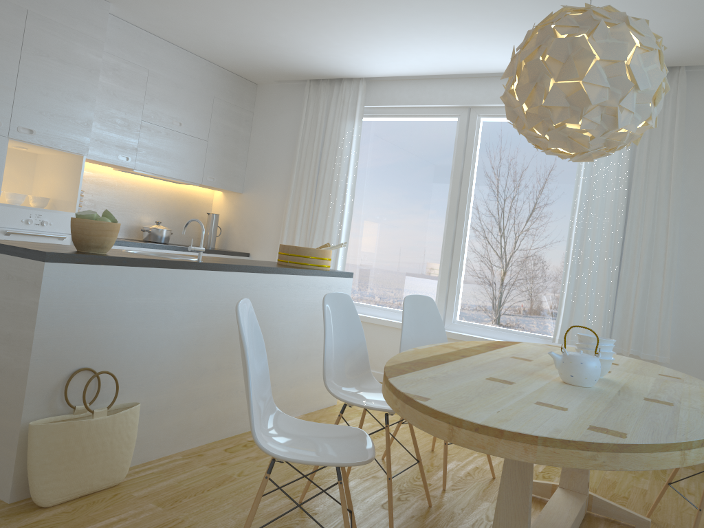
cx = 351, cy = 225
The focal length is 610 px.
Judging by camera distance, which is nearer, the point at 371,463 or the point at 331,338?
the point at 331,338

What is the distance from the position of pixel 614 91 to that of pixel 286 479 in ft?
7.22

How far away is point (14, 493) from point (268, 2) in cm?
320

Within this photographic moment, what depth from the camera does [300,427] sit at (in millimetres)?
2142

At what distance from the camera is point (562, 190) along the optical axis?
15.8 ft

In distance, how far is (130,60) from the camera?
16.3ft

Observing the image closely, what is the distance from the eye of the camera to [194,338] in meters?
3.05

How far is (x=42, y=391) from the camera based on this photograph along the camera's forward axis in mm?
2356

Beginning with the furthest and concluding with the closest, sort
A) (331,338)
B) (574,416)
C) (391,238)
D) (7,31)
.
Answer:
(391,238) > (7,31) > (331,338) > (574,416)

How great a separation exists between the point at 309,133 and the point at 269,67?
28.4 inches

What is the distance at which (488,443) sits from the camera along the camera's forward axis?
1.46 m

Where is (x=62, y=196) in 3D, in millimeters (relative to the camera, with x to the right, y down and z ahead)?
(-2155, -213, 4536)

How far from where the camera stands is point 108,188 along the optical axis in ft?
17.5

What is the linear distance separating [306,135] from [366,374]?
3402 mm

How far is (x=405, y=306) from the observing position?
3.43m

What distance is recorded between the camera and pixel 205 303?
10.2 ft

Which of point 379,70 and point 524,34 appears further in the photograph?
point 379,70

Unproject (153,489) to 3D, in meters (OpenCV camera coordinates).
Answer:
(-0.83, 1.11, 2.56)

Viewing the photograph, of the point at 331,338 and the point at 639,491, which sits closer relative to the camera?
the point at 331,338

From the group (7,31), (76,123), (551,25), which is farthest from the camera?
(76,123)

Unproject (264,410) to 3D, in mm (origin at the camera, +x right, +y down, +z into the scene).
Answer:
(-302, 638, 2097)

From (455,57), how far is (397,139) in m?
1.06

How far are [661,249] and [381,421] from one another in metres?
2.30
